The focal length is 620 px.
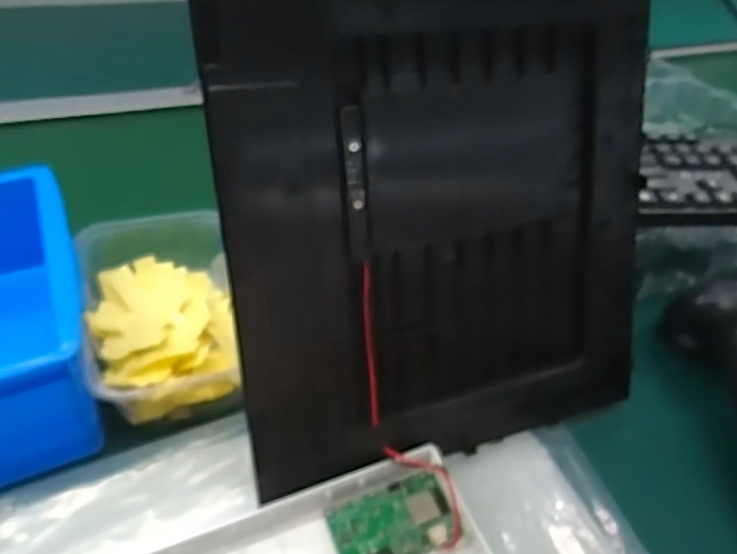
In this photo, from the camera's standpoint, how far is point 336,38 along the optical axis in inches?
10.66

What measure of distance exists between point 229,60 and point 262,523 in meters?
0.230

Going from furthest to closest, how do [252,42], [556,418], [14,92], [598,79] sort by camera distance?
[14,92] → [556,418] → [598,79] → [252,42]

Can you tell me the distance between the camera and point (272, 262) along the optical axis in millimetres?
295

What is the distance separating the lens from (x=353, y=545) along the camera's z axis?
330 mm

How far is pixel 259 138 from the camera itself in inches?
10.66

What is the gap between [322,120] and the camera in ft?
0.905

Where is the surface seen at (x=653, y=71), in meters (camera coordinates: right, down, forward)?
(0.336, -0.242, 0.693)

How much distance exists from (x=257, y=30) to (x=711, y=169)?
0.407 m

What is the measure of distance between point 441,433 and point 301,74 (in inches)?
8.74

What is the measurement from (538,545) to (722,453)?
5.15 inches

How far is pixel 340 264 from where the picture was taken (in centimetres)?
30.6

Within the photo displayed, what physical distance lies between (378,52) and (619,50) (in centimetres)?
15.7

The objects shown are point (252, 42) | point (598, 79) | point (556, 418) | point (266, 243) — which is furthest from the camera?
point (556, 418)

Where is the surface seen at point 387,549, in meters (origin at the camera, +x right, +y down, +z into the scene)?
(0.010, 0.138, 0.329)

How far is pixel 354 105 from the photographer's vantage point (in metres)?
0.281

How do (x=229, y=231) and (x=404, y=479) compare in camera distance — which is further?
(x=404, y=479)

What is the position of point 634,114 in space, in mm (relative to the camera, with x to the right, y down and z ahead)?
(155, -95, 347)

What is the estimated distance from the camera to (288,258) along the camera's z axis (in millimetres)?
297

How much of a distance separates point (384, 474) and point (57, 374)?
0.180 meters

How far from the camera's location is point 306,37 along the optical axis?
10.41 inches

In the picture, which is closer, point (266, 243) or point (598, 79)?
point (266, 243)
